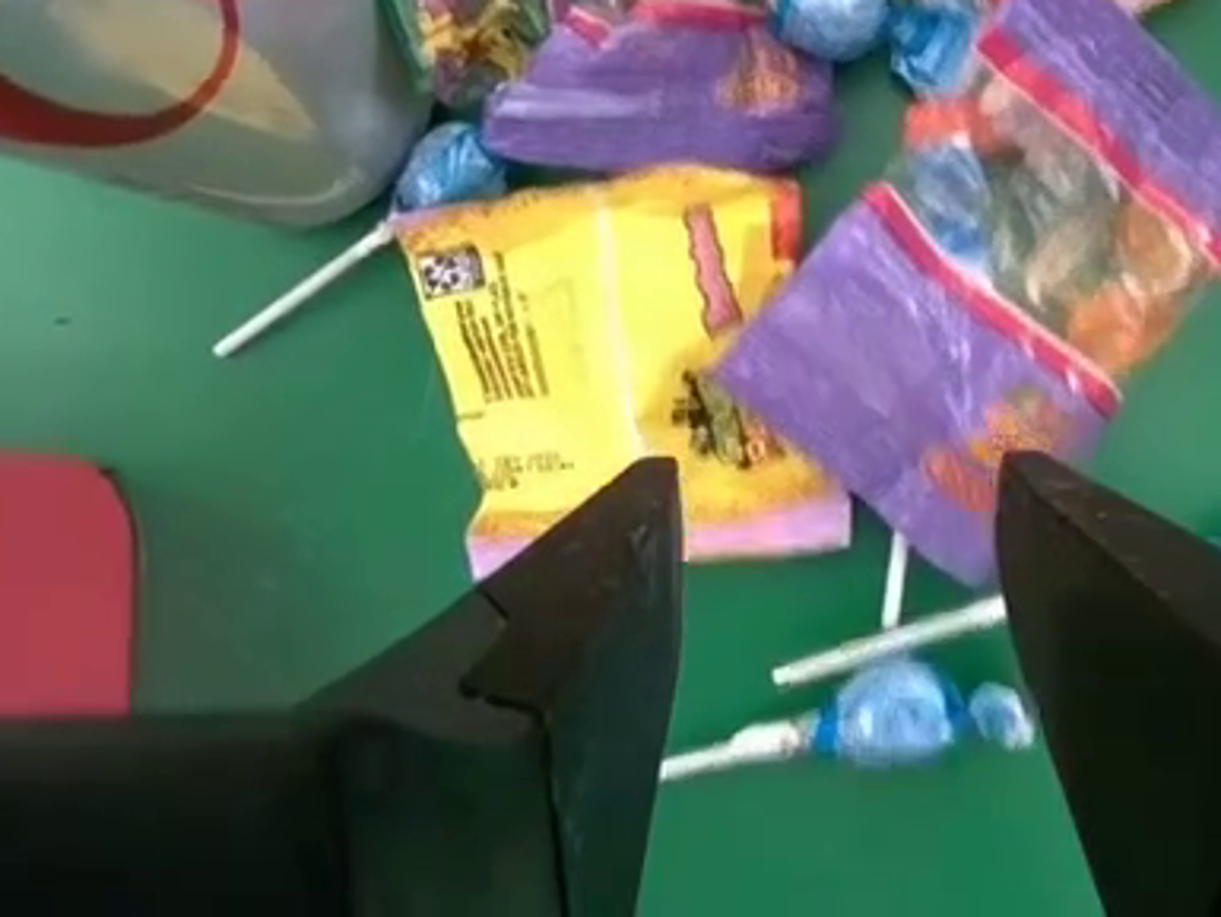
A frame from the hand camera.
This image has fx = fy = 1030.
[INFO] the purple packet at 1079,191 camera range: 18.6 centimetres
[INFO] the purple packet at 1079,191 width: 6.0 centimetres
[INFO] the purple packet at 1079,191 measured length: 9.5 centimetres
